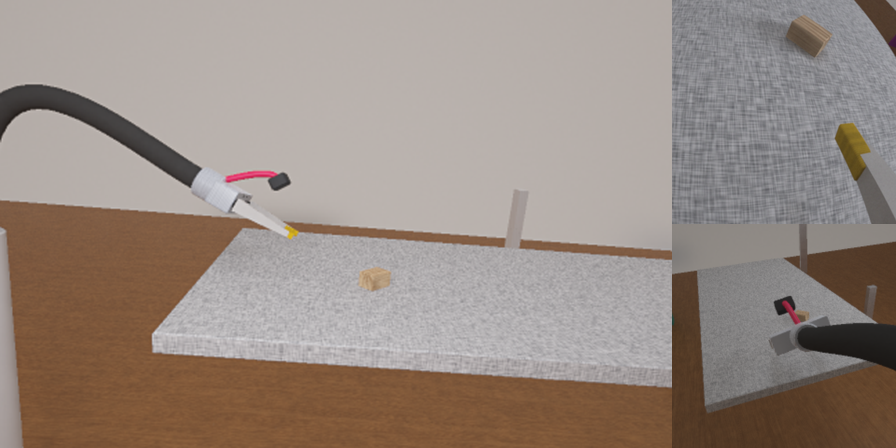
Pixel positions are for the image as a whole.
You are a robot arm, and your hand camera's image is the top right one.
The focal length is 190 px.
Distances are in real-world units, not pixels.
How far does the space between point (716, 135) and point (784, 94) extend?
0.082 m

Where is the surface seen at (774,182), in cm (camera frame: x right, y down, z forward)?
(-0.6, 5.9, 14.8)

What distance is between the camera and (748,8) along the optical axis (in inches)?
9.86

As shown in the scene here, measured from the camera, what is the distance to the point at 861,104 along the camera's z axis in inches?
9.02

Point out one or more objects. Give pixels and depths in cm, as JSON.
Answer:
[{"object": "block", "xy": [808, 35], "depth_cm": 22.0}]

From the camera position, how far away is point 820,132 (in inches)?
7.36

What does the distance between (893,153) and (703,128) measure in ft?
0.736

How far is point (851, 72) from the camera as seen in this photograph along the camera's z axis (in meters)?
0.254

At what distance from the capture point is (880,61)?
305mm

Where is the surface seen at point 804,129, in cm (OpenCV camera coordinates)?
(2.0, 1.8, 18.1)

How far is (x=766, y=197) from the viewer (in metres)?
0.139

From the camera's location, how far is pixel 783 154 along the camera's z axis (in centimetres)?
16.2

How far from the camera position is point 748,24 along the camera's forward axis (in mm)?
230
